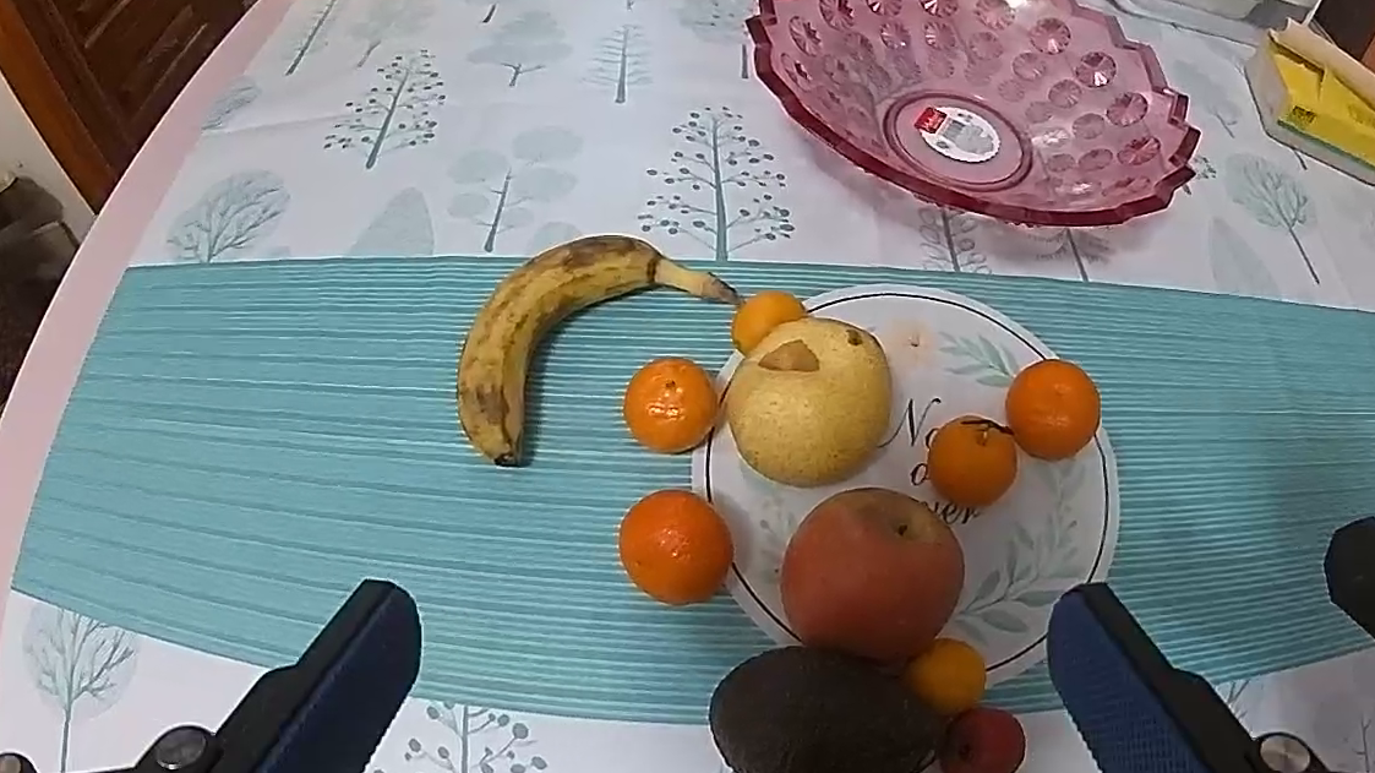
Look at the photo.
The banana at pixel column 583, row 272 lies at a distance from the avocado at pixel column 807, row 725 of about 23 cm.
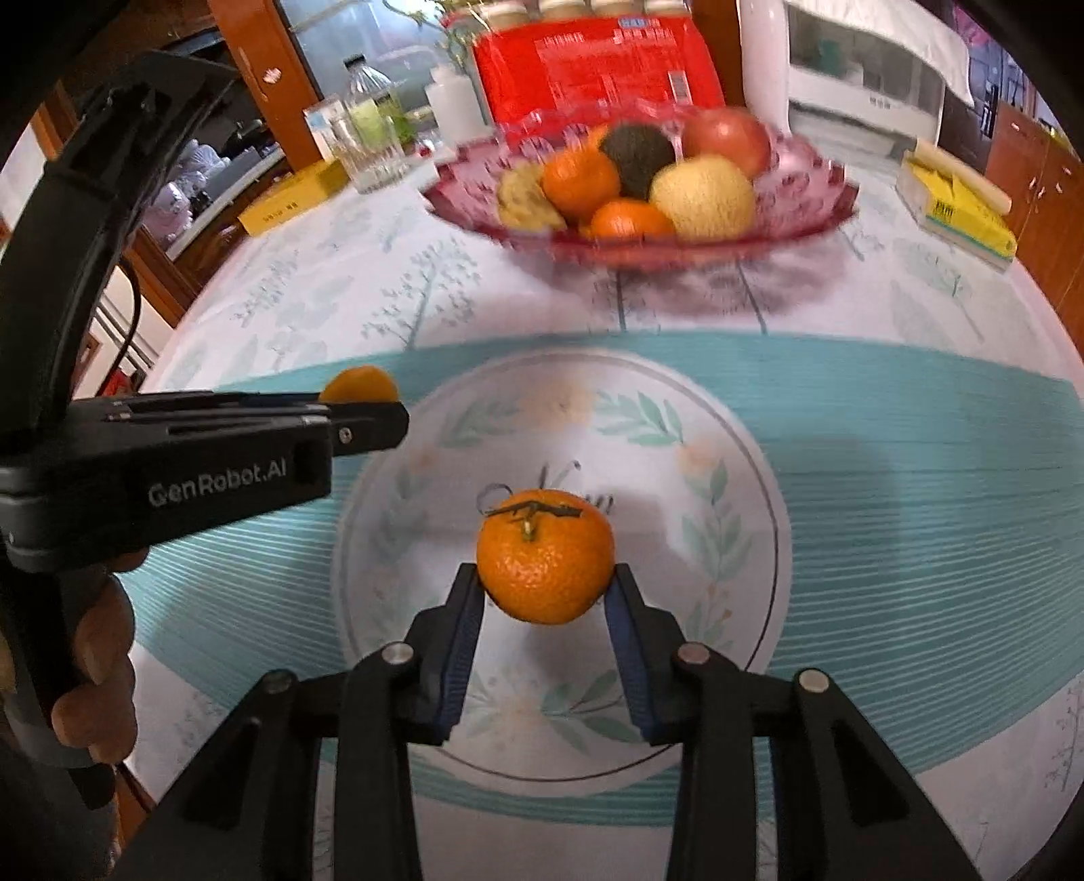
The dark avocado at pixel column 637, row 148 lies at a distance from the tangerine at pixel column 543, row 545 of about 26 cm.
